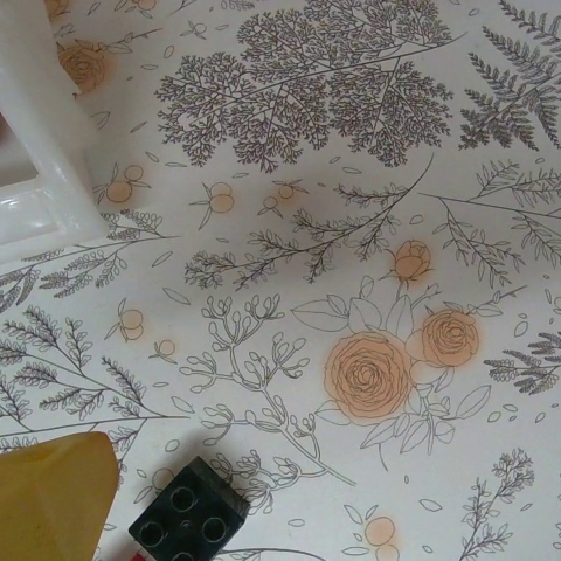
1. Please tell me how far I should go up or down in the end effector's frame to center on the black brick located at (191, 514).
8.0 centimetres down
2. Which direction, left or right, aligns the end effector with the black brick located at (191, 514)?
left
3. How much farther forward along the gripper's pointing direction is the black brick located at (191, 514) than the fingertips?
roughly 4.8 centimetres
